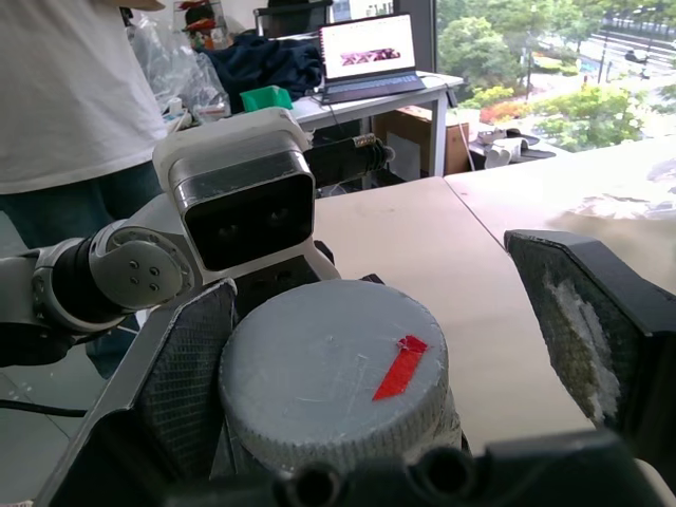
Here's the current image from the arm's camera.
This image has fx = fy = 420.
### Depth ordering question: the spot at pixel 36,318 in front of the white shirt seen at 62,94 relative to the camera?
yes

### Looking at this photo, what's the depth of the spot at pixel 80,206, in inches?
38.0

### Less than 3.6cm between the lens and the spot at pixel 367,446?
no

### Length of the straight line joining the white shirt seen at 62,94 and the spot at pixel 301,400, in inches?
42.2

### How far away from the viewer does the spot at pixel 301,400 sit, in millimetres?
75

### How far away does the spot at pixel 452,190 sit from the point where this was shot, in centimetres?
59.1

